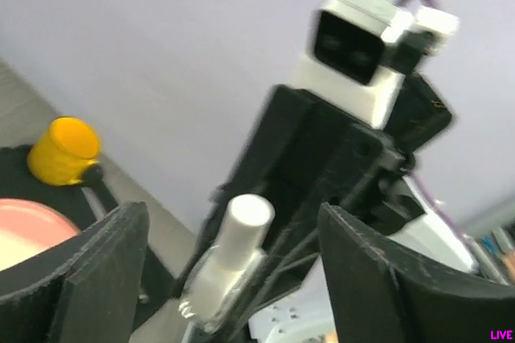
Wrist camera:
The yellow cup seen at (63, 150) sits 61.2 cm from the camera.
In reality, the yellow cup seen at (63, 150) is 11.0 cm wide.
